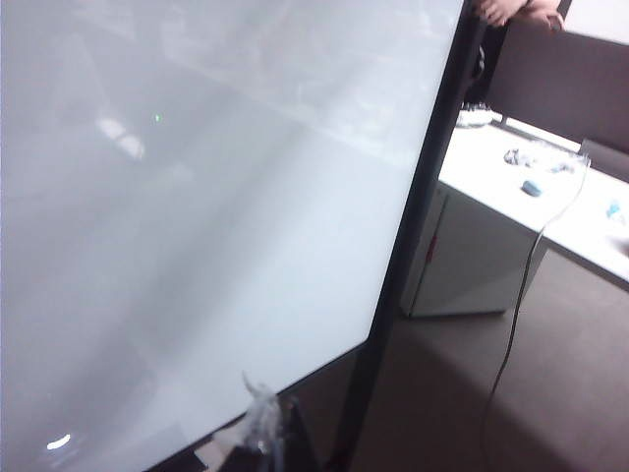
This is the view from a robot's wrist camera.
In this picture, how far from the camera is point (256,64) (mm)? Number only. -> 345
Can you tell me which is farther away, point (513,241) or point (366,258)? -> point (513,241)
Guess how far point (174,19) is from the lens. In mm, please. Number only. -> 289
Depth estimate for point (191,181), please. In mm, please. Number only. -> 357
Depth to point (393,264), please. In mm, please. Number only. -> 654
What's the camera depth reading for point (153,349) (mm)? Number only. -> 420
